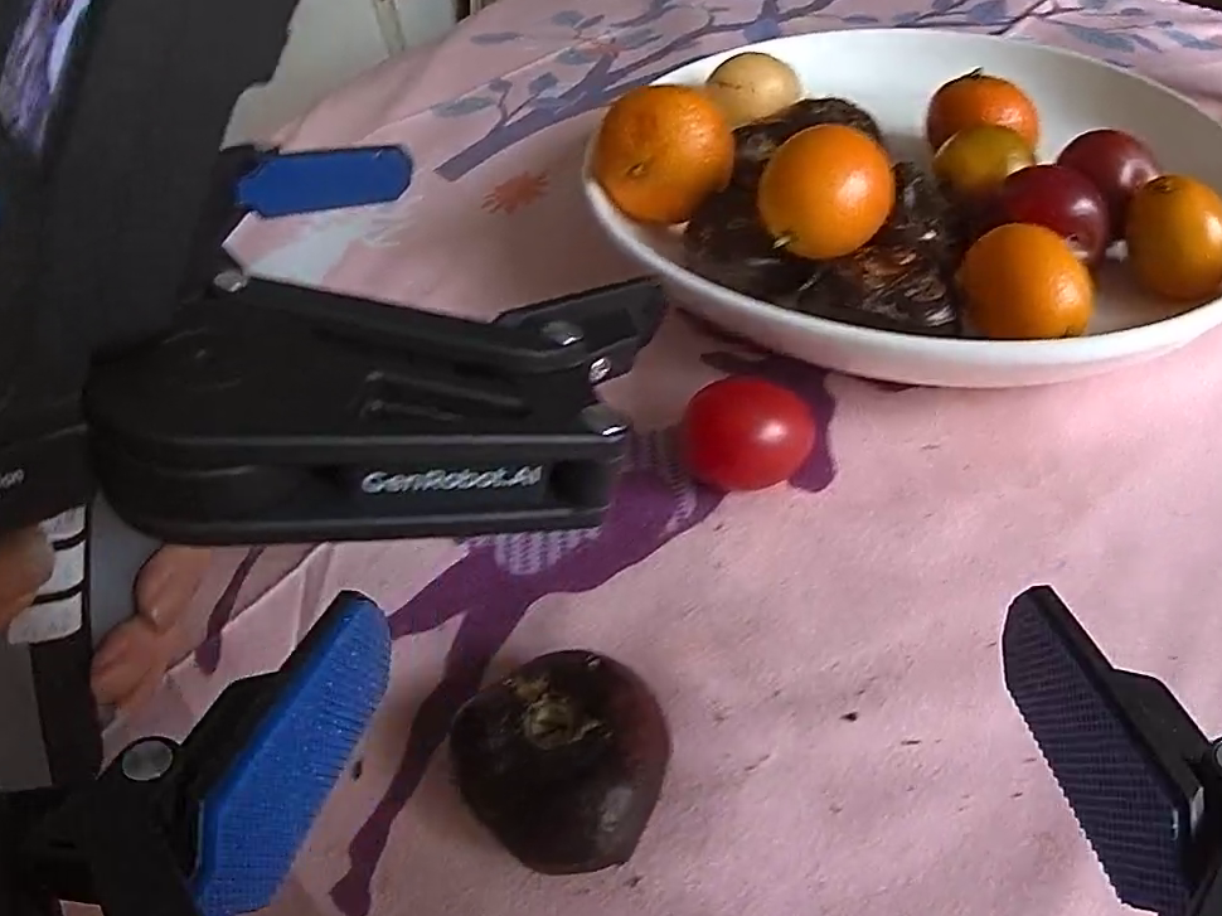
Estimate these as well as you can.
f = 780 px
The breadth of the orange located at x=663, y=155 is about 1.8 in.
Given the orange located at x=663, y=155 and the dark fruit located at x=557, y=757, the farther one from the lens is the orange.
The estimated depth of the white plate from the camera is 13.7 in.
